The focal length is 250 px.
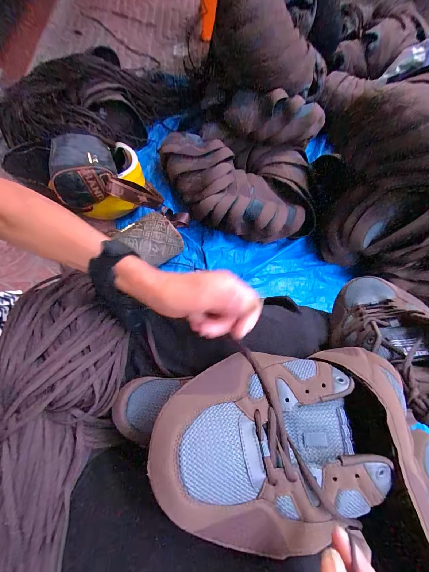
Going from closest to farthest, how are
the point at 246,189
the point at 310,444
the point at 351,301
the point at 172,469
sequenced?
the point at 172,469 < the point at 310,444 < the point at 351,301 < the point at 246,189

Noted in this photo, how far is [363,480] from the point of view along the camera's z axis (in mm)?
193

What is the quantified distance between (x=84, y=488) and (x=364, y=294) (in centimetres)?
43.4

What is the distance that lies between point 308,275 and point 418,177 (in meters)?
0.333

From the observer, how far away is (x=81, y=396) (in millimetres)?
256

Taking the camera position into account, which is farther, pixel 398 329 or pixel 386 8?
pixel 386 8

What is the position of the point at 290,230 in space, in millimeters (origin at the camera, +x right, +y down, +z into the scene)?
(218, -159, 729)

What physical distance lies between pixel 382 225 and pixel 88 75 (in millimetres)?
1007

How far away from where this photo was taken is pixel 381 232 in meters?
0.639

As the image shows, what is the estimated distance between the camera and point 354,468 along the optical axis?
0.633 feet

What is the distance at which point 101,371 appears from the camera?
26.2 centimetres

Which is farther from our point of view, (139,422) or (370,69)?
(370,69)

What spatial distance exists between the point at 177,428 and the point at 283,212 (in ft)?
2.114

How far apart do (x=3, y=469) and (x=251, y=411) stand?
0.214 metres

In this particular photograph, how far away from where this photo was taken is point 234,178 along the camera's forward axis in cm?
67.5

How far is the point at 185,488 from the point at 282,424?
0.285 ft

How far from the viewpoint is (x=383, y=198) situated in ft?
2.013

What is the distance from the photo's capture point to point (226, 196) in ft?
2.280

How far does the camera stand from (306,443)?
0.214m

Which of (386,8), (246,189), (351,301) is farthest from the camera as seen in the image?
(386,8)

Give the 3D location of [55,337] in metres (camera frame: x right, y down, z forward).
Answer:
(-0.167, 0.055, 0.267)

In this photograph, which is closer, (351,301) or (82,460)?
(82,460)

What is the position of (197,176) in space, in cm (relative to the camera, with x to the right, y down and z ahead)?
(-5.1, -34.1, 78.4)
